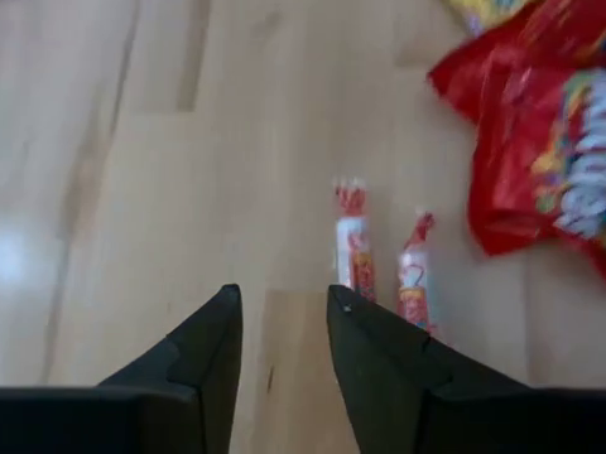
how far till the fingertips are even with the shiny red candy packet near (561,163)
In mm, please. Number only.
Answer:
25
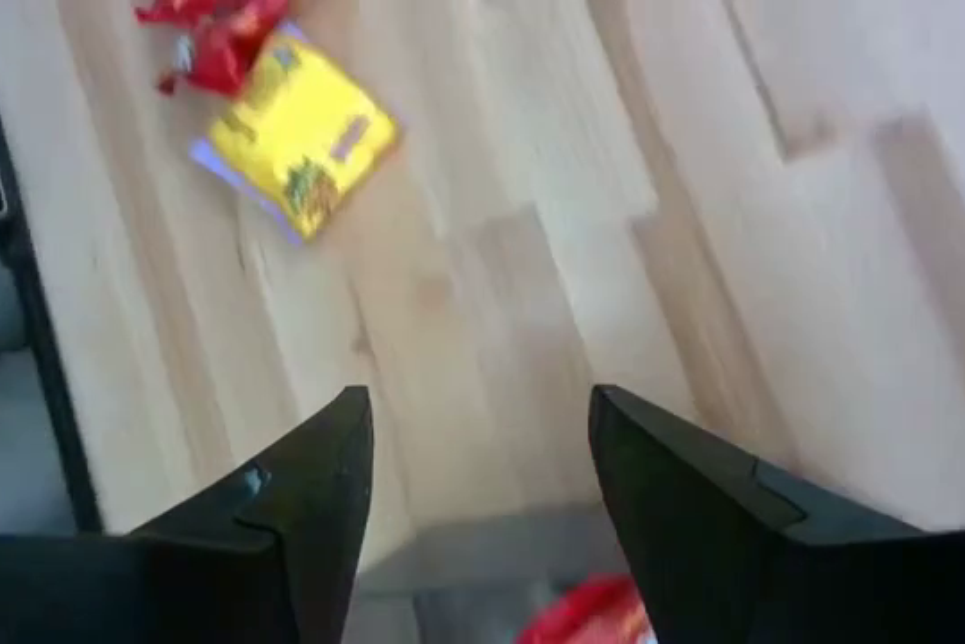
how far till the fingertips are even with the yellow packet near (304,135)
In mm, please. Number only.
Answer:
164
